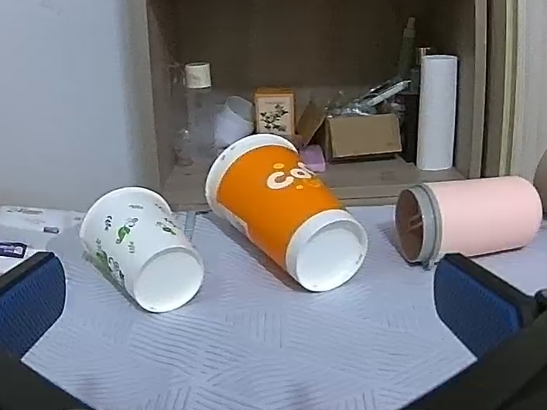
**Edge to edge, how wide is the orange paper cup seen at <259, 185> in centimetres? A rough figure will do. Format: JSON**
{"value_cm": 7}

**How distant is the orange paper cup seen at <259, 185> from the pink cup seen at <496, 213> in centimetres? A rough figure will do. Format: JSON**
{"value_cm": 19}

